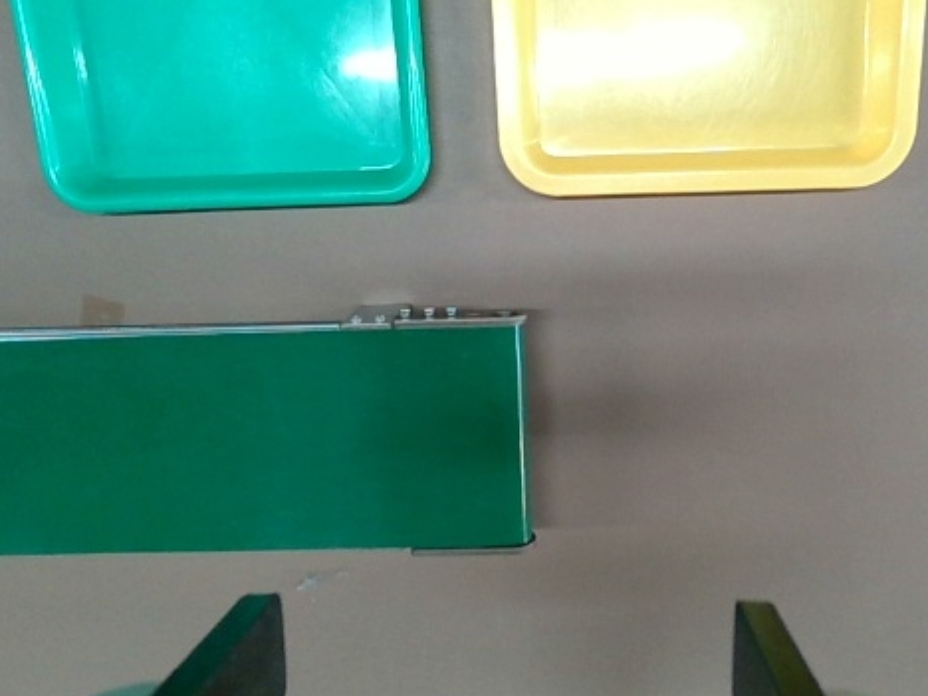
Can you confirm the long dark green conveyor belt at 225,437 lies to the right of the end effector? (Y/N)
N
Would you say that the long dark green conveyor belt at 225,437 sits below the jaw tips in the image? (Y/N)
N.
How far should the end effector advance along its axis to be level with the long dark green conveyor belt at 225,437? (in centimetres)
Something like 33 cm.
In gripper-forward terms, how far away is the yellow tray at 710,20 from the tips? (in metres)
Close to 0.36 m.
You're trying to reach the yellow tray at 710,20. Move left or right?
right
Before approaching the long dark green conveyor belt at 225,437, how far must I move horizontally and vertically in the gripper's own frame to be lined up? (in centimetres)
Go 21 cm left and 4 cm down.
